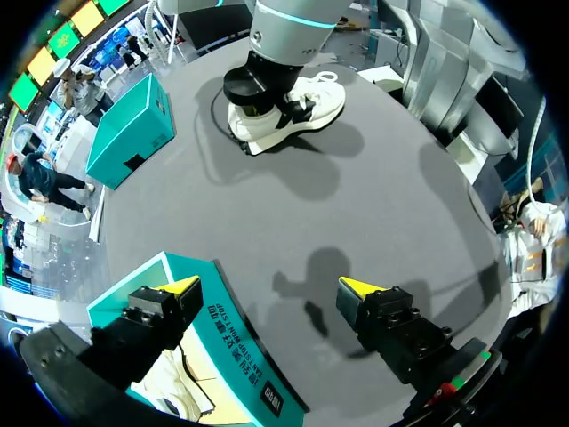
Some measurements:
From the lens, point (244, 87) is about 22.7 centimeters away.
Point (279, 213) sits 34.4 centimeters from the camera.
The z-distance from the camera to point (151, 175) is 43.9 centimeters.
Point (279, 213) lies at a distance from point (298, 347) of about 24.5 centimeters.
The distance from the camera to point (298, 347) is 26.2 centimeters.
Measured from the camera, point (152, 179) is 43.3 centimeters away.
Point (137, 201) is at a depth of 42.0 centimeters.
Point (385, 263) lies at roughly 28.4 centimeters from the camera.
